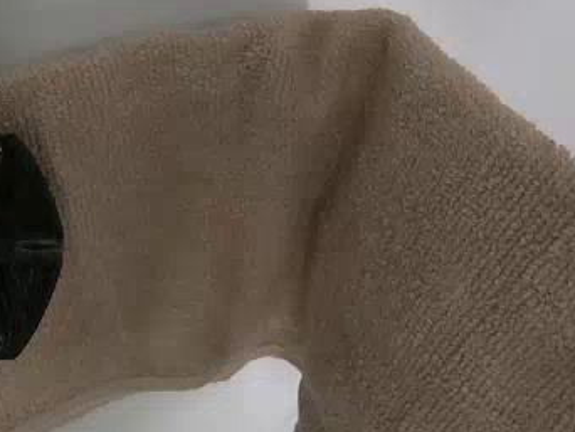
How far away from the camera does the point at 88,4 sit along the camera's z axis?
195mm

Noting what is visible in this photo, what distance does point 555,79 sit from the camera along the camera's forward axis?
34.6cm

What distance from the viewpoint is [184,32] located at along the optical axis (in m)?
0.22

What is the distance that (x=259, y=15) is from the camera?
0.748ft

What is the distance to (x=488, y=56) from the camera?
0.31m

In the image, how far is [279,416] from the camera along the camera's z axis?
0.43 metres

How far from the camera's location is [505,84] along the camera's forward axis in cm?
32.7

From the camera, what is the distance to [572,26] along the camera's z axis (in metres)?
0.32
